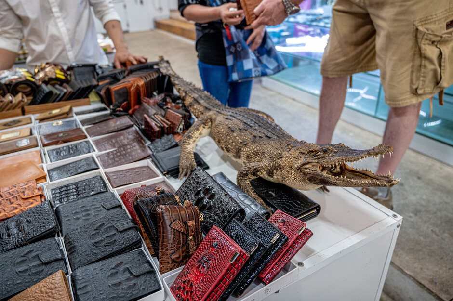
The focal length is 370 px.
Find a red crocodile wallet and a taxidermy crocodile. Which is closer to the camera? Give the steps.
Red crocodile wallet: pixel (288, 247), depth ~ 83.6 cm
Taxidermy crocodile: pixel (269, 146), depth ~ 116.2 cm
Comparison: 83.6 < 116.2
Closer to the camera: red crocodile wallet
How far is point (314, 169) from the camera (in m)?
0.98
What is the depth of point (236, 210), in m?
0.92
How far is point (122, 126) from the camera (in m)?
1.54
